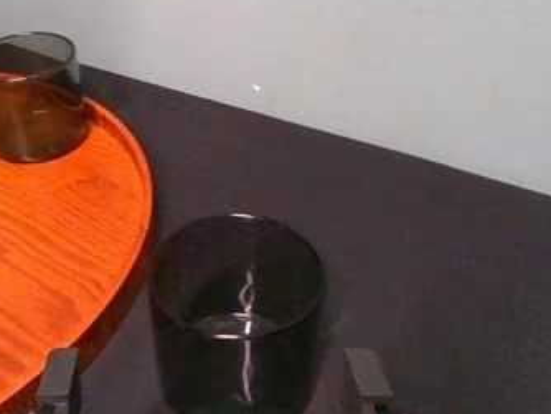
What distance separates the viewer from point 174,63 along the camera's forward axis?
48.0cm

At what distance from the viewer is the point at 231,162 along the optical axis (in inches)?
16.07

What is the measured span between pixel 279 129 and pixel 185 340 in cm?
23.6

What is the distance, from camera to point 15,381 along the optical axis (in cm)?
26.3

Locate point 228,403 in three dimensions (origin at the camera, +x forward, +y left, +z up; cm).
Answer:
(24.2, 1.8, -7.2)

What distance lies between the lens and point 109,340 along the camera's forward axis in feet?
0.94

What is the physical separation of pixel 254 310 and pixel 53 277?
10.1cm

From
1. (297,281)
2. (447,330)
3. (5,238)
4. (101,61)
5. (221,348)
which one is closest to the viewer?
(221,348)

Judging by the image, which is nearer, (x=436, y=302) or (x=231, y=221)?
(x=231, y=221)

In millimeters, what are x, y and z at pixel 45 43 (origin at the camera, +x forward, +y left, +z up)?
(406, 151, 107)

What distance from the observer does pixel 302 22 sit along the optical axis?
0.42 meters

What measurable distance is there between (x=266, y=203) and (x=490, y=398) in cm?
15.6

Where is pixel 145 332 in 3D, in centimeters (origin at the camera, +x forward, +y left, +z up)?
(29.4, 5.9, -5.7)

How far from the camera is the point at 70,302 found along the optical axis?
0.981 ft

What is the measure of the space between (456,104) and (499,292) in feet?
0.41

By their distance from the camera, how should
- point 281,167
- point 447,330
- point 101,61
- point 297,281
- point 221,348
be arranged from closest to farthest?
point 221,348
point 297,281
point 447,330
point 281,167
point 101,61

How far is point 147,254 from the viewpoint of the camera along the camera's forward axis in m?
0.33

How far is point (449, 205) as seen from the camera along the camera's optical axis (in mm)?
382

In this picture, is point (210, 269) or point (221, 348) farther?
point (210, 269)

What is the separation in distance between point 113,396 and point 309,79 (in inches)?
9.96

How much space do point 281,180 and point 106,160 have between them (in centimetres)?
10.8

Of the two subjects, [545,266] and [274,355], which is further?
[545,266]

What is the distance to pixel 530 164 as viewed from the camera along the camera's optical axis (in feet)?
1.31
